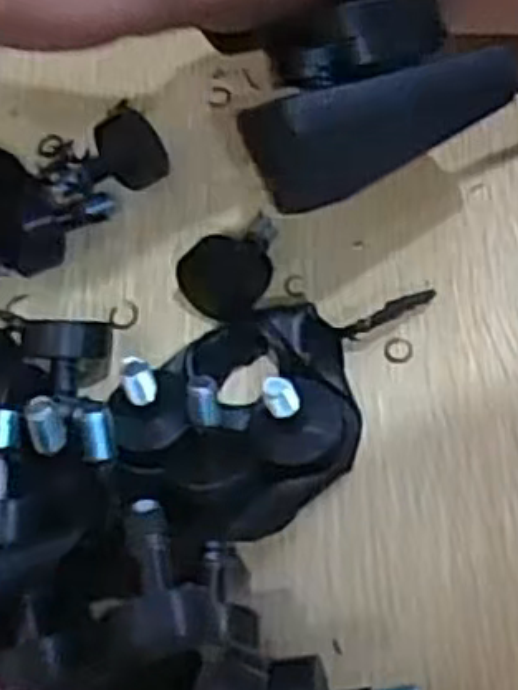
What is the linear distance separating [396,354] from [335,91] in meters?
0.088

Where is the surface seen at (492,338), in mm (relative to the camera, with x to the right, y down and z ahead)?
(68, -2, 288)

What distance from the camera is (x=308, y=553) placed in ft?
0.896

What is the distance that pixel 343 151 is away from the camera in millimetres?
243

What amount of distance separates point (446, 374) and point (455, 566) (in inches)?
2.06

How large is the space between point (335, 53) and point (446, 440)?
11.2 cm

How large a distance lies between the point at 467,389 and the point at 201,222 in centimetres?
9.9

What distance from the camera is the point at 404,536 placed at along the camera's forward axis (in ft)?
0.888

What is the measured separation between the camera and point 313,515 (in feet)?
0.907

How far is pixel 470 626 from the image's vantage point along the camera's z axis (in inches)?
10.24

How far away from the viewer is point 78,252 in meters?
0.315

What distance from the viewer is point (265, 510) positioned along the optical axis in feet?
0.868

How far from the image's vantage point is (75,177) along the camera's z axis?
321mm

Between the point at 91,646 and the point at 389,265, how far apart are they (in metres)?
0.140

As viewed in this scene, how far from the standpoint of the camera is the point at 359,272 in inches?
12.00

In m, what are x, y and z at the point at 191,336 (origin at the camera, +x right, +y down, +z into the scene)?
(-0.019, -0.003, 0.303)

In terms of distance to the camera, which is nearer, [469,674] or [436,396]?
[469,674]

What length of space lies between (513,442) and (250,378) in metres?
0.077

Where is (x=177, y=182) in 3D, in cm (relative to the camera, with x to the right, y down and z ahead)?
(-2.6, -5.2, 31.9)
